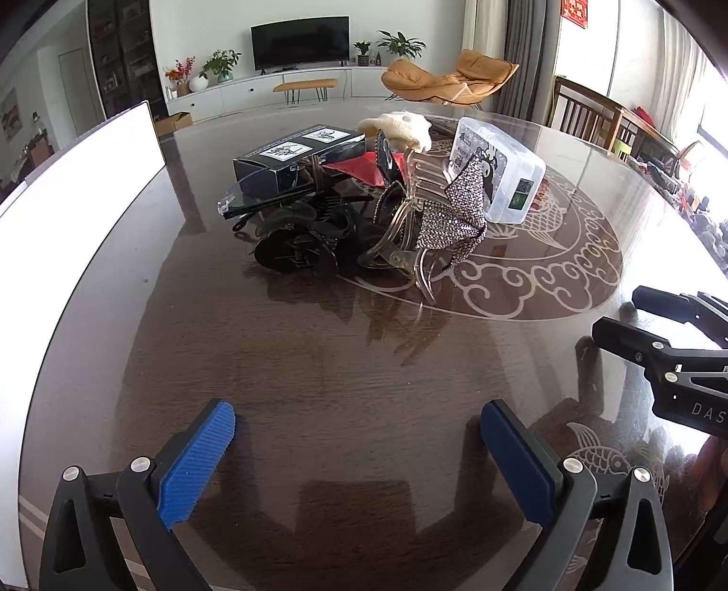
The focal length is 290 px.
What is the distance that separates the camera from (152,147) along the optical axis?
10.60 inches

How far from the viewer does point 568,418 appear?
108mm

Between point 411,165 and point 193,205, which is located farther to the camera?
point 193,205

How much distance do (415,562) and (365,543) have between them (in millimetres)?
21

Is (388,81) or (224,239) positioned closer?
(224,239)

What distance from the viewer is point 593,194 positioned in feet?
0.924

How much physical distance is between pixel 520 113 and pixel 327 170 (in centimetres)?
268.2

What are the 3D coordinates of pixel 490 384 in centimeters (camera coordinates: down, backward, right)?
(4.0, -12.1, 5.8)

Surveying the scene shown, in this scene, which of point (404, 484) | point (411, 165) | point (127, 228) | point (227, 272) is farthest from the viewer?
point (127, 228)

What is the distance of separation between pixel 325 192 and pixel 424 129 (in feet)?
0.496

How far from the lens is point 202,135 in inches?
14.90

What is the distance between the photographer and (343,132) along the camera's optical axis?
0.765 feet

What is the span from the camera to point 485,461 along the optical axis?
9.8 cm

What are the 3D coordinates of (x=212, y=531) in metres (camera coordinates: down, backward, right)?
(0.091, -0.075, -0.059)

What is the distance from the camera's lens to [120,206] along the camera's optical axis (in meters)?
0.223

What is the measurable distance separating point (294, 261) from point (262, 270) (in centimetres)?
2.6

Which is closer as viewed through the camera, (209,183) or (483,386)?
(483,386)

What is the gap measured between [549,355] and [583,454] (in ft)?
0.186

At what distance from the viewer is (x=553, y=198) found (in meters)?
0.250

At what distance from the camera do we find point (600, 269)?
181 mm

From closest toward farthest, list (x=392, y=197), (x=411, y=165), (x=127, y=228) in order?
(x=411, y=165) < (x=392, y=197) < (x=127, y=228)

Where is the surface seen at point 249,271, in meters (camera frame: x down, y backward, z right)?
(-0.015, -0.165, -0.068)

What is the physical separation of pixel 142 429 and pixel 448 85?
190.0 centimetres
